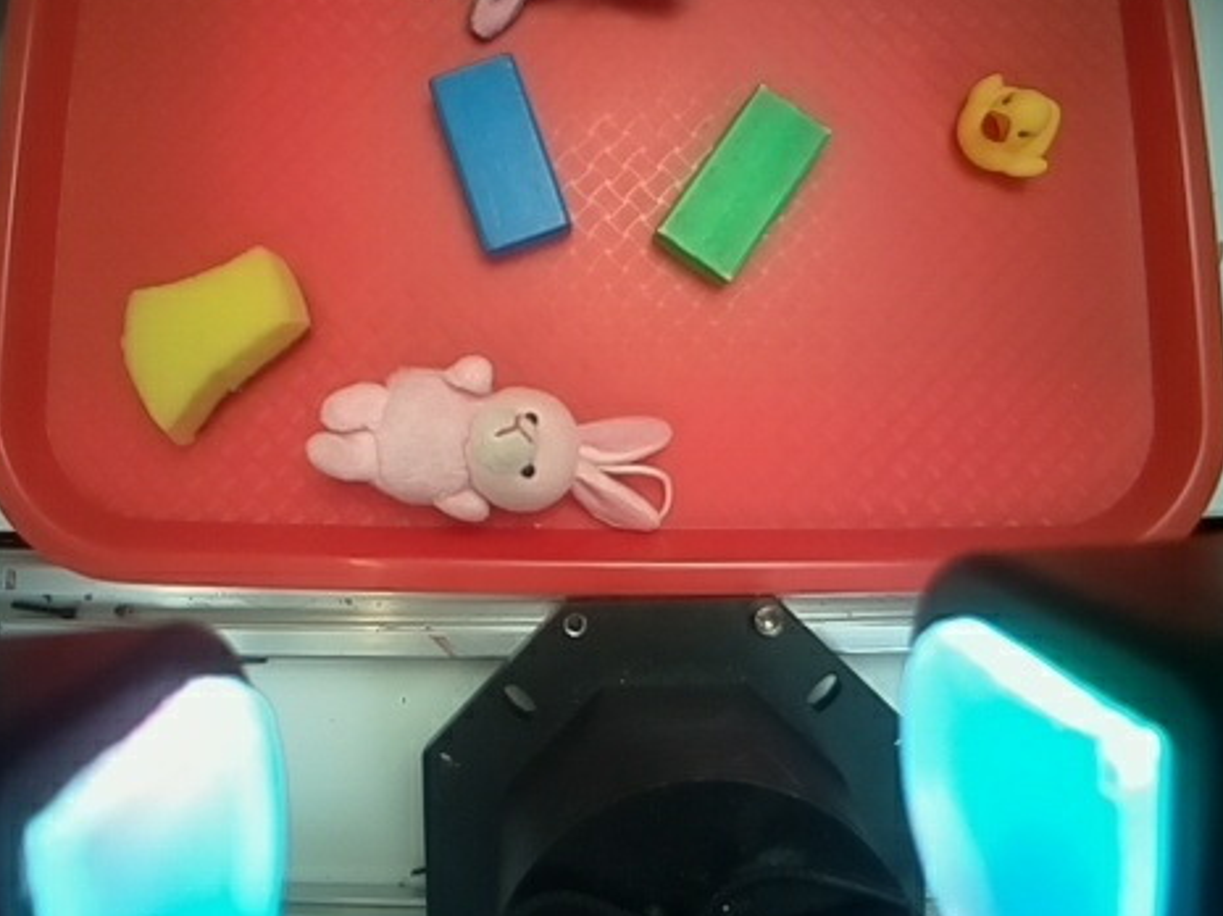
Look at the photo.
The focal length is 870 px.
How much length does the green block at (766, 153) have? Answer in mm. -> 62 mm.
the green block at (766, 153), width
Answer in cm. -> 2.8 cm.
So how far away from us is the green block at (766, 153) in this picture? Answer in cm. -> 28.3 cm.
